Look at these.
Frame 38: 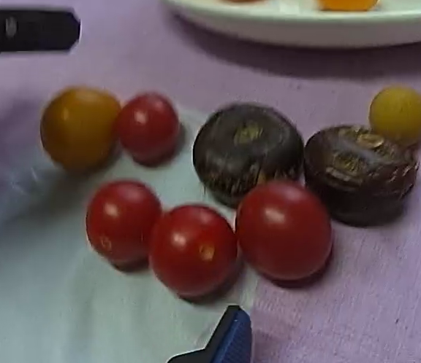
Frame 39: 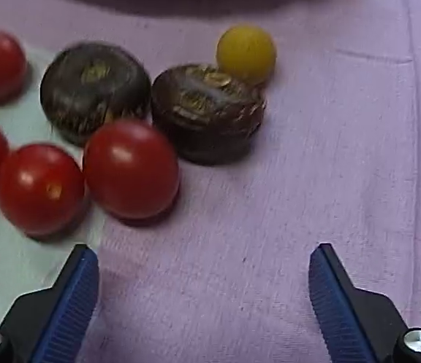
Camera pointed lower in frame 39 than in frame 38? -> Yes
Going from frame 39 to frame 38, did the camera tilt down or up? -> Up
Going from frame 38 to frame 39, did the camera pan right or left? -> Right
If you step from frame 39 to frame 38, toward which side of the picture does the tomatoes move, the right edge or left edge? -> Right edge
